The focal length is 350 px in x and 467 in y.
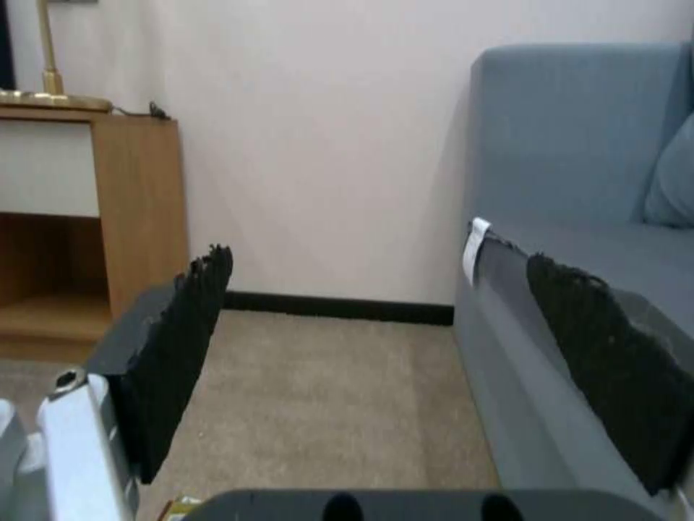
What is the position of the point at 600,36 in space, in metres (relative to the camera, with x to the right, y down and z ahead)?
(0.648, -0.433, 0.895)

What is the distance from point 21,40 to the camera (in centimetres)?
105.1

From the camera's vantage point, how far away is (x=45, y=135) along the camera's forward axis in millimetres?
732

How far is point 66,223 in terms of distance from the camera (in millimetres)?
1085

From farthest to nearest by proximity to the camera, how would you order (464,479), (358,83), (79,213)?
1. (358,83)
2. (79,213)
3. (464,479)

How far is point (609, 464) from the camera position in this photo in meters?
0.288

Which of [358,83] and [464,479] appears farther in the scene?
[358,83]

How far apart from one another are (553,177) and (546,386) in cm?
54.0

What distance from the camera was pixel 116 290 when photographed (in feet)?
2.623

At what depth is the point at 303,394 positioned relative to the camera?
780 millimetres

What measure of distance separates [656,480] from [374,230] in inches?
38.82

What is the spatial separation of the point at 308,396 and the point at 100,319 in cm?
55.5

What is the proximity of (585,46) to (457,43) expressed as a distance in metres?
0.295

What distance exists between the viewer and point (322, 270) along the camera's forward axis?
3.575 feet

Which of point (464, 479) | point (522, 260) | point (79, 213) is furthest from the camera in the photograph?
point (79, 213)

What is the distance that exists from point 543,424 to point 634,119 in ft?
2.170

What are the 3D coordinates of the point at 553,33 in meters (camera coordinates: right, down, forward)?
(0.535, -0.444, 0.906)

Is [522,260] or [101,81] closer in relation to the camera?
[522,260]

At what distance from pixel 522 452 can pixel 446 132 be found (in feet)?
2.310

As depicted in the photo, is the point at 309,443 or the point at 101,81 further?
the point at 101,81

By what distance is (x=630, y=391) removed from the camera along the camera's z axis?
79 mm

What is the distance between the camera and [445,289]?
1067mm

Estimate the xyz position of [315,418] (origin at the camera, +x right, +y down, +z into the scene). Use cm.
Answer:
(-6.4, 23.7, 71.3)
